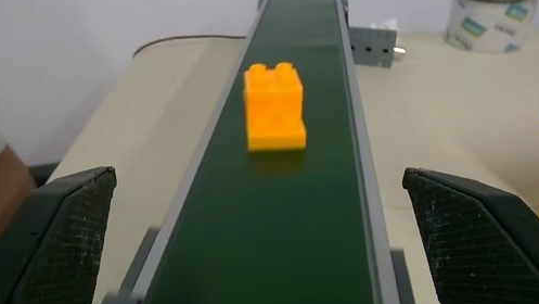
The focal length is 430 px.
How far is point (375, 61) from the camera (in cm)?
50.9
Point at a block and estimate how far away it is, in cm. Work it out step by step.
Location: (273, 108)
Edge pixels: (245, 108), (303, 105)
Apparent size = sqrt((303 - 245)^2 + (108 - 105)^2) = 58 px
True size: about 2.9 cm
Distance = focal length * true size / apparent size = 430 * 2.9 / 58 = 21.5 cm
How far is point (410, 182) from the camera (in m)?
0.107
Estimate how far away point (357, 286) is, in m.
0.143
